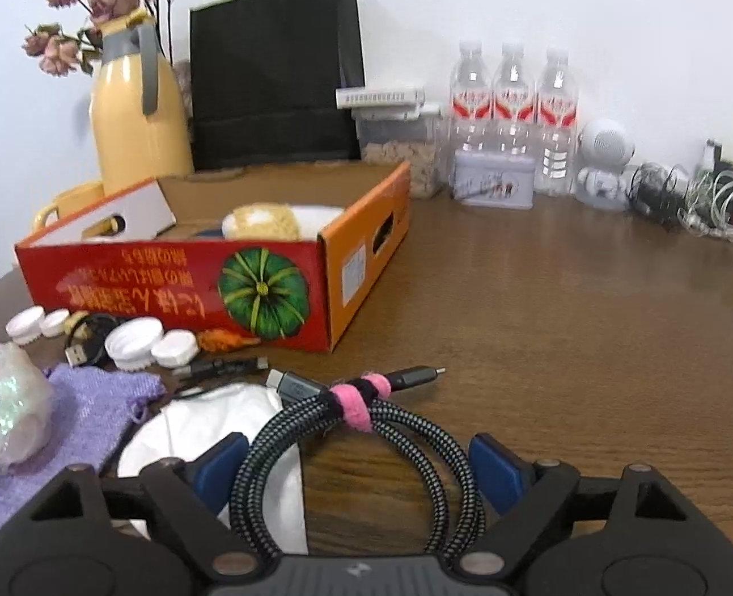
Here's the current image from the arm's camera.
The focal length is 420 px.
how far away is the point at 62,334 from the camera in this shot
About 28.1 cm.
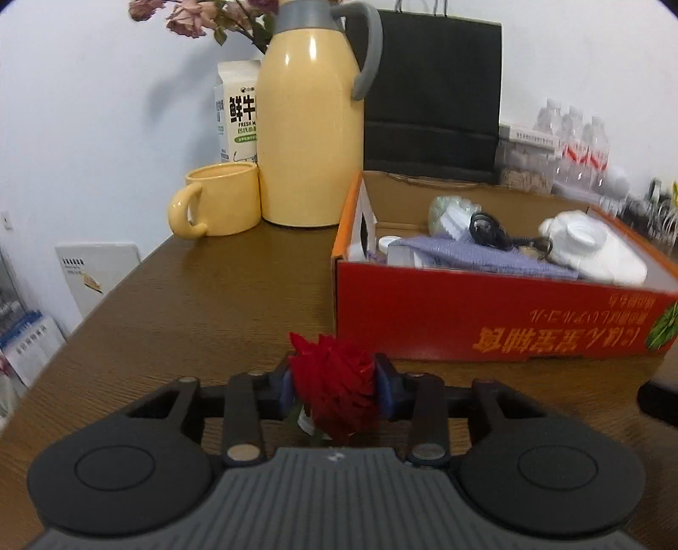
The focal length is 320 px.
how far away is the point at 160,318 from the camera in this shot
About 23.5 cm.
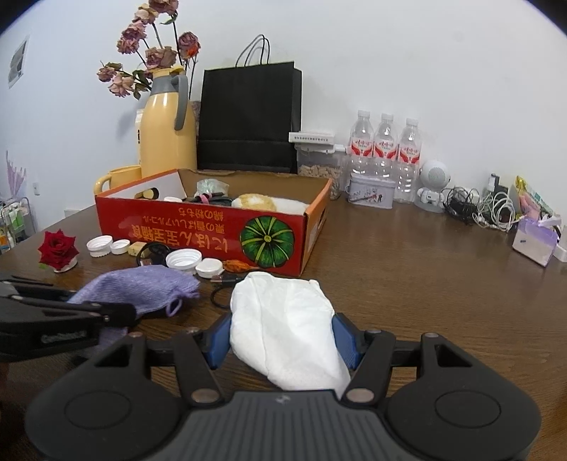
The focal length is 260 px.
how far away is the point at 430,209 from the camera in this shot
About 59.5 cm.
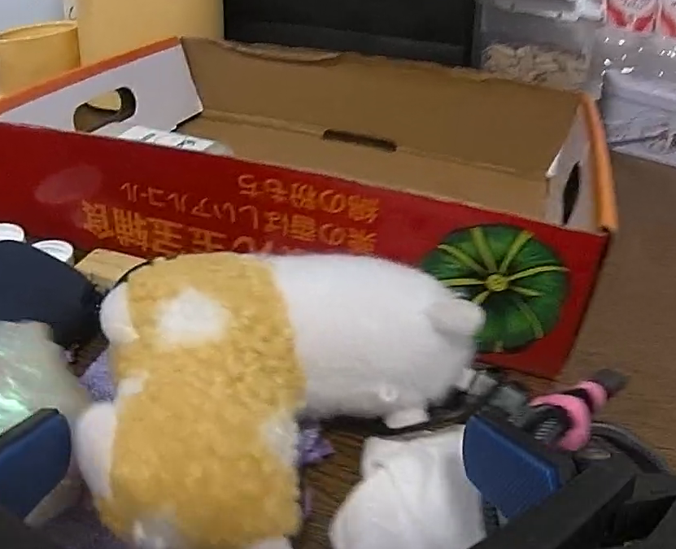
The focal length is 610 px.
how far away is the point at 293,175 from the camera in this shot
About 23.2 cm.
